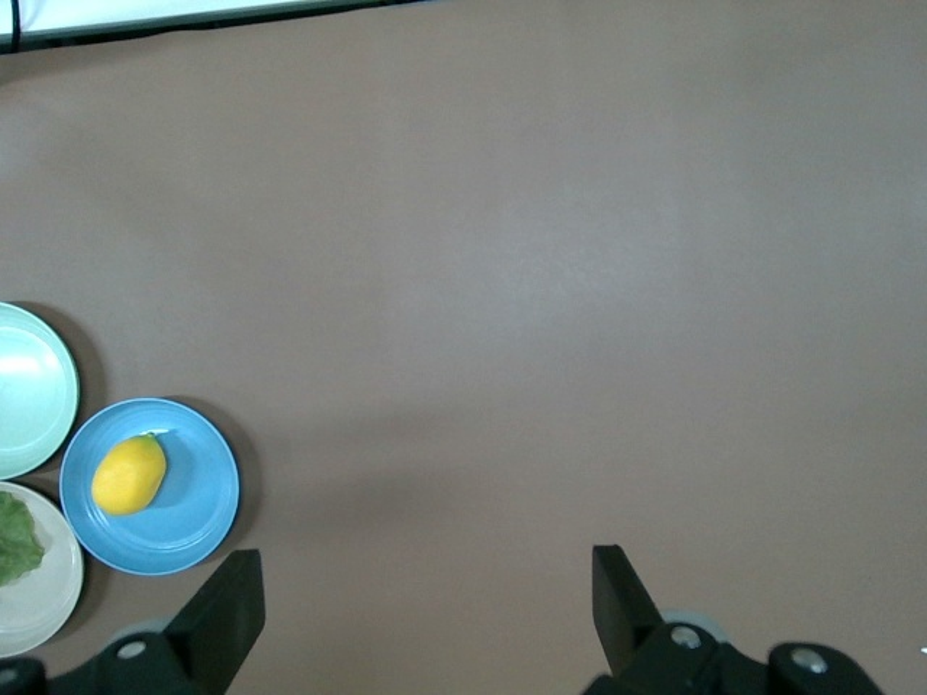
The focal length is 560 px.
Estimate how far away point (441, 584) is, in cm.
64.1
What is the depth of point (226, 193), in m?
0.624
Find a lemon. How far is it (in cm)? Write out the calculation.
Location: (129, 477)
Edge pixels: (108, 453), (153, 498)
Apparent size = √((153 − 108)² + (498 − 453)²) = 64 px
True size ≈ 6.6 cm
Distance from the camera = focal length × true size / apparent size = 560 × 6.6 / 64 = 57.8 cm
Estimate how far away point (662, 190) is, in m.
0.621
